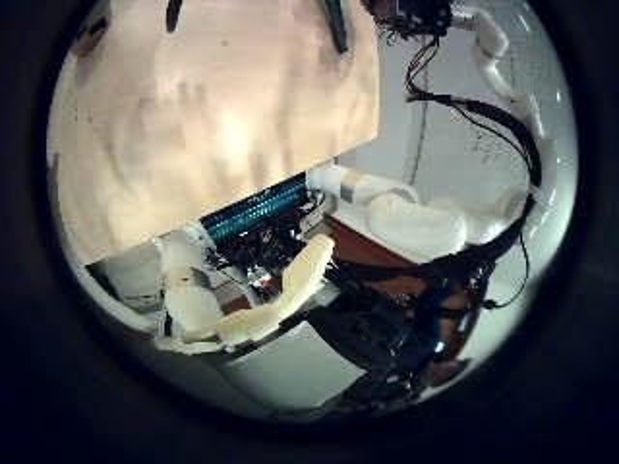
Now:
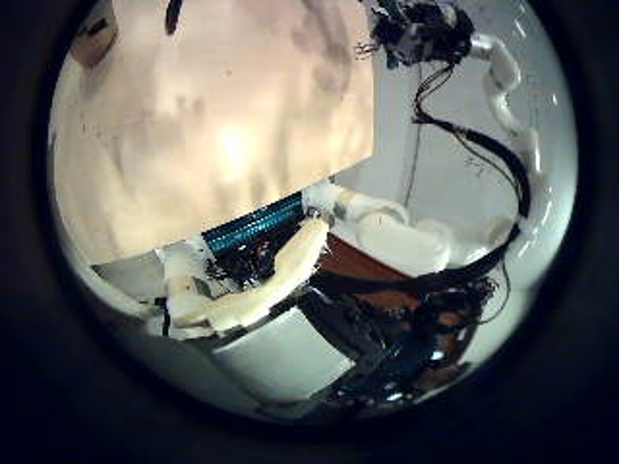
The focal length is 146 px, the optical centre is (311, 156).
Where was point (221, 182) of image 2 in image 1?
[221, 167]
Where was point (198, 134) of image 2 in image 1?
[197, 117]
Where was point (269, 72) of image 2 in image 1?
[269, 53]
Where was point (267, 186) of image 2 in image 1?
[270, 169]
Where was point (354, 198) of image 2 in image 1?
[361, 179]
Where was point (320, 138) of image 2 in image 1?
[322, 120]
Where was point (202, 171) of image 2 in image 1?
[202, 155]
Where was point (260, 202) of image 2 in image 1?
[262, 185]
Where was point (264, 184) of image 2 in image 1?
[266, 167]
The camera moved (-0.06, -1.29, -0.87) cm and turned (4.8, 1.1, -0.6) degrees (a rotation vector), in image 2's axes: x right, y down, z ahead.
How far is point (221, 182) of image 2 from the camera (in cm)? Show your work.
Same point in image 1: (221, 167)
Lens distortion: too large to triangulate
Depth by eye ≈ 26.6 cm
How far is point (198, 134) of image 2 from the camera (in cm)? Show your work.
Same point in image 1: (197, 117)
Lens distortion: too large to triangulate
Depth by eye ≈ 22.2 cm
